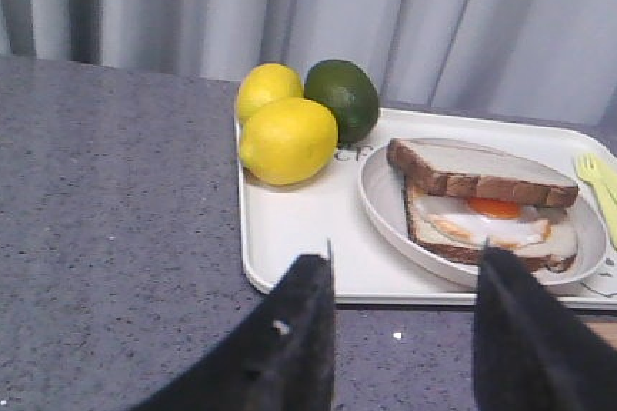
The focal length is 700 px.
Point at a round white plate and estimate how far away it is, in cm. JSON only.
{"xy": [380, 184], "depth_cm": 58.2}
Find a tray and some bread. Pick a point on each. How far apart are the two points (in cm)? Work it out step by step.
Tray: at (313, 214), depth ≈ 52.5 cm
Bread: at (453, 170), depth ≈ 50.2 cm
Gap in the image plane ≈ 10.9 cm
Depth gap = 52.5 - 50.2 = 2.3 cm
Straight-line distance = √(gap in the image plane² + depth gap²) = √(10.9² + 2.3²) = 11.1 cm
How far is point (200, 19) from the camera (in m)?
0.679
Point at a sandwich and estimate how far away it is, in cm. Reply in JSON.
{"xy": [473, 196], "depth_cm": 50.7}
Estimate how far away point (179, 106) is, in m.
0.624
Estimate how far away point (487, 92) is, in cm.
81.0
